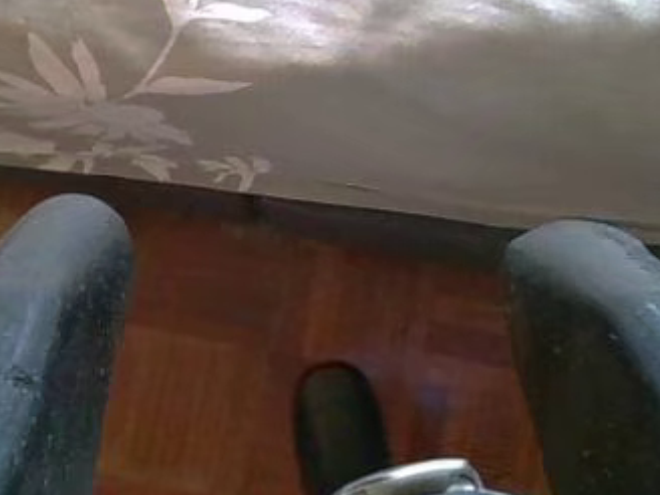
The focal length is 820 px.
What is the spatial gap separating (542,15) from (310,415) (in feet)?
1.52

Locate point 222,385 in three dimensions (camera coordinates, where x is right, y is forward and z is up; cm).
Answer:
(-9.4, 70.1, -11.8)

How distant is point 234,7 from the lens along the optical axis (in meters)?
0.28

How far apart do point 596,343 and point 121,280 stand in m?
0.05

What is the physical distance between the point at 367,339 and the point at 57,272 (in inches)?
25.04

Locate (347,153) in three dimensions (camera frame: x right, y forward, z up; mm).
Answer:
(6, 333, 38)

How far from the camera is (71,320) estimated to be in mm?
72

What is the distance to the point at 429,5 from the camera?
0.885ft

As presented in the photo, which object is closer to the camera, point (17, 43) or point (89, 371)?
point (89, 371)

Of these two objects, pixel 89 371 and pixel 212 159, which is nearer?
pixel 89 371

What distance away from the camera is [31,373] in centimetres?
6.3

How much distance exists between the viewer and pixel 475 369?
0.71m

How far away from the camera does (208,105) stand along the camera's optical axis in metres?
0.31

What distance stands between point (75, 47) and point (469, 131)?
15.1 centimetres

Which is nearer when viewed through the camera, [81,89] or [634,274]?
[634,274]

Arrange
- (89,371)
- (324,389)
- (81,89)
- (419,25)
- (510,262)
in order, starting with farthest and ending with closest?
(324,389), (81,89), (419,25), (510,262), (89,371)

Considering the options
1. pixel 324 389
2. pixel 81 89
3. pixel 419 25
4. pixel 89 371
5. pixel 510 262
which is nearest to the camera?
pixel 89 371

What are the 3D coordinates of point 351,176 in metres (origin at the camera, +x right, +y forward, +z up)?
(0.008, 0.358, 0.031)

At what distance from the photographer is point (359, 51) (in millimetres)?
279

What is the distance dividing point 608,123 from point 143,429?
51.7 cm

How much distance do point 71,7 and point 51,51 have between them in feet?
0.07

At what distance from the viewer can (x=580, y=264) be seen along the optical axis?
0.09m

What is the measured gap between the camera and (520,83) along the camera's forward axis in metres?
0.28
